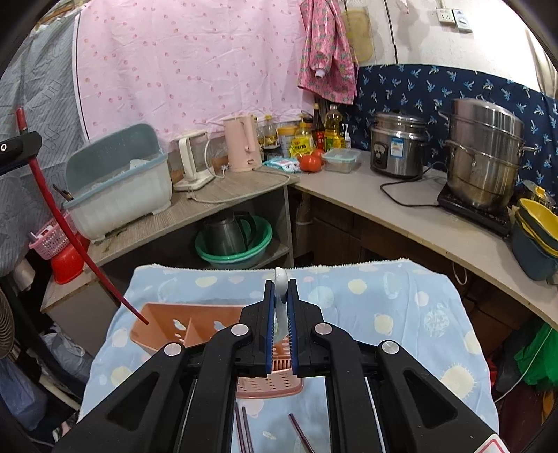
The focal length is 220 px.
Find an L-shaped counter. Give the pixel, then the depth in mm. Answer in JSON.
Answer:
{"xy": [401, 199], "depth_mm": 624}

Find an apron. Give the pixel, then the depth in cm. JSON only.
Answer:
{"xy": [326, 52], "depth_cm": 77.5}

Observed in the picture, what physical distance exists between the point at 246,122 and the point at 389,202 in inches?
23.88

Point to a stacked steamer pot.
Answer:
[485,153]

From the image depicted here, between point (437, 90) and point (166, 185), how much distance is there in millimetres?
1167

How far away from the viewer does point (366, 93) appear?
0.921 meters

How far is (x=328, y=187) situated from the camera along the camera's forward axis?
742 millimetres

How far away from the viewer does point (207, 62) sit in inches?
27.27

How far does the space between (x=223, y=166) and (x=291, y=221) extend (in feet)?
1.364

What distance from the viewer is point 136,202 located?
57.7 centimetres

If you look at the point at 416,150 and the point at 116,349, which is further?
the point at 416,150

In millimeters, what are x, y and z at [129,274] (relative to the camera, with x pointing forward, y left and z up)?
(642, 554, -144)

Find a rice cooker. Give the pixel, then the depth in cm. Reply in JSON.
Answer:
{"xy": [398, 146], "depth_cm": 68.2}

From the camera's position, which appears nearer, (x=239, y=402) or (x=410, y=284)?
(x=239, y=402)

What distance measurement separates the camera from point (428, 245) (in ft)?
1.457

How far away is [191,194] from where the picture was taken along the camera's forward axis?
0.710 metres

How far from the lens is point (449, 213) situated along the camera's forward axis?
528 millimetres

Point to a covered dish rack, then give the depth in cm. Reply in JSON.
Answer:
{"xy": [119, 185], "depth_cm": 50.7}

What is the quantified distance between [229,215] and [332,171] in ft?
1.525

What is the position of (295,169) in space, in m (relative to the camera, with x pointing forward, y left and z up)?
(0.884, -0.063, 0.274)

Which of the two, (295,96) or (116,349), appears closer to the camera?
(116,349)

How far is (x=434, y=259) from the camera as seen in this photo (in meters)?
0.479
